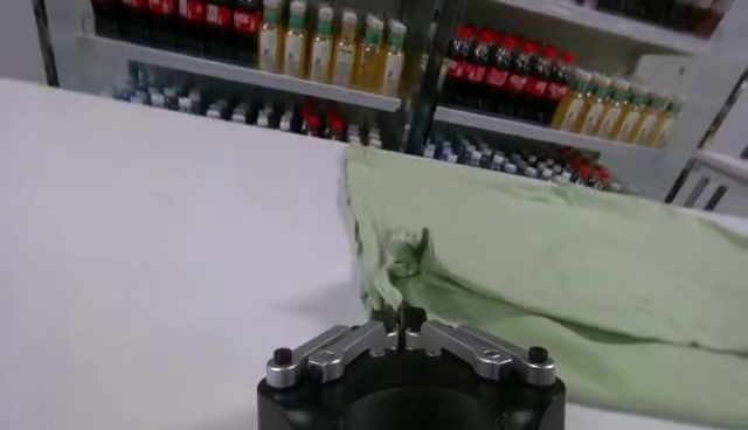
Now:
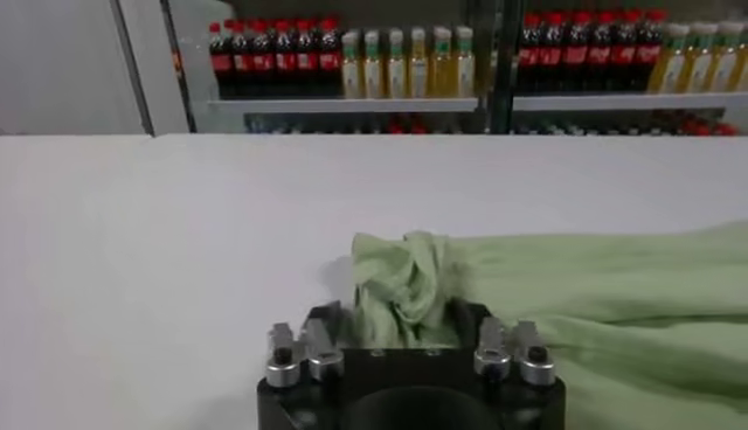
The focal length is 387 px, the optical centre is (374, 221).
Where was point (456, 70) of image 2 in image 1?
[383, 65]
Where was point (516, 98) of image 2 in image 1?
[438, 108]
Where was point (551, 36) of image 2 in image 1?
[478, 53]
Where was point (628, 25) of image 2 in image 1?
[545, 60]
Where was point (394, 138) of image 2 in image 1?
[314, 140]
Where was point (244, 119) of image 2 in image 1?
[129, 66]
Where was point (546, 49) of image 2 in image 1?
[472, 65]
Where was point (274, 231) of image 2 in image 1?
[132, 270]
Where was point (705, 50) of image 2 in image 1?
[599, 100]
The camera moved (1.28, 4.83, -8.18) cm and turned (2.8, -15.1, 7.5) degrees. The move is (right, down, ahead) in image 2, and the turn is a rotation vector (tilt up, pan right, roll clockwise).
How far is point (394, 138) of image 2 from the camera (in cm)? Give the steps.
Match in image 1: (314, 140)
Lens distortion: small
Without the rotation = (314, 140) rotated by (-2.8, 15.1, -7.5) degrees = (408, 162)
Disparity in y = 162 − 138 = 24 px
Pixels from centre = 162 − 221 = -59 px
Depth = (focal length × move down − pixels from centre × move ahead) ÷ disparity = (387 × 4.83 − (-59) × (-8.18)) ÷ 24 = (1869.21 − 482.62) ÷ 24 = 1386.59 ÷ 24 = 57.8 cm
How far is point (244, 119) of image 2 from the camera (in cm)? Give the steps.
Match in image 1: (129, 66)
Lens distortion: small
Without the rotation = (129, 66) rotated by (-2.8, 15.1, -7.5) degrees = (242, 127)
Disparity in y = 127 − 119 = 8 px, too small to triangulate
Estimated depth ≈ 152.5 cm
